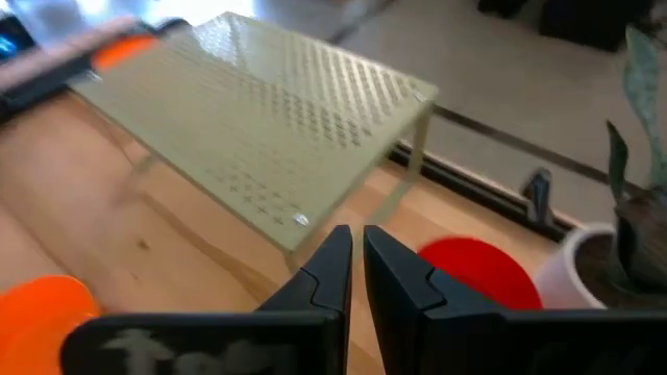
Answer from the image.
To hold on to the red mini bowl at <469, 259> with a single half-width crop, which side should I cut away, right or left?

left

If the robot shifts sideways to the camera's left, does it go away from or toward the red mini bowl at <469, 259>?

away from

